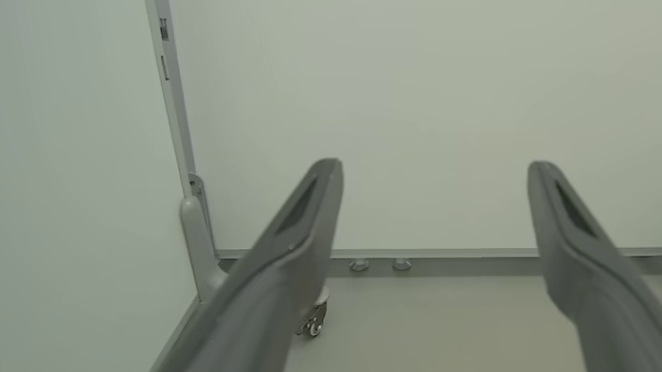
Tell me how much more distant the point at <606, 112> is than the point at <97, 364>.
Approximately 13.8 centimetres.
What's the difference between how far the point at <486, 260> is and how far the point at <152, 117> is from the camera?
Approximately 30.3 centimetres.
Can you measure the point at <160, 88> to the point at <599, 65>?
Approximately 66.6 centimetres.
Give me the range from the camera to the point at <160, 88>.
Approximately 67.1 centimetres.
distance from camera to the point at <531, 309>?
Approximately 81.7 centimetres.
